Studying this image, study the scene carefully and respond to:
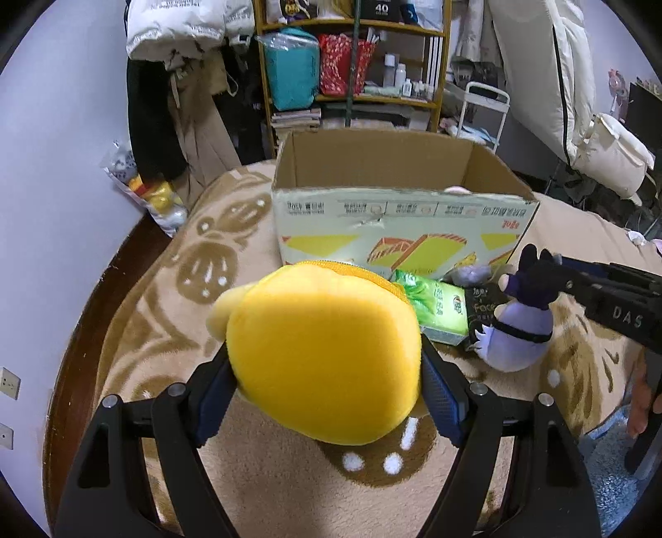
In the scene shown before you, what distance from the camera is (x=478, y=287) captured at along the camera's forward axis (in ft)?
0.762

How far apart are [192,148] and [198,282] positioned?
79.4cm

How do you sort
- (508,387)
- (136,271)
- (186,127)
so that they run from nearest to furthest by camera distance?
(508,387), (186,127), (136,271)

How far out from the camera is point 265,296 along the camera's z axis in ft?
0.319

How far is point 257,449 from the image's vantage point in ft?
0.527

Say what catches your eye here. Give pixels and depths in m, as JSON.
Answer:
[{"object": "yellow plush pouch", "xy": [325, 356], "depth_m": 0.087}]

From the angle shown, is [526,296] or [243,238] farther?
[243,238]

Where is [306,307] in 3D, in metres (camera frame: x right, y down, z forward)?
(-0.008, 0.014, 0.093)

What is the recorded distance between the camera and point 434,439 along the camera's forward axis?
0.164 m

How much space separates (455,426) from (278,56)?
0.967 meters

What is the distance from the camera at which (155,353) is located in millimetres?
219

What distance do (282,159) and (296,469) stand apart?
26.1 centimetres

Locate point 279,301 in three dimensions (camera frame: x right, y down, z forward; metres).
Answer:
(-0.018, 0.012, 0.095)

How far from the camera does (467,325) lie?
7.75 inches

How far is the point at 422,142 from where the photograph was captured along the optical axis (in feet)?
0.893

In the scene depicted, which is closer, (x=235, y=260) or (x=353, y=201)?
(x=353, y=201)

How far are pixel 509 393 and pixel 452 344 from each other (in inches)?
3.33

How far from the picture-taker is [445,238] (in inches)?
8.06
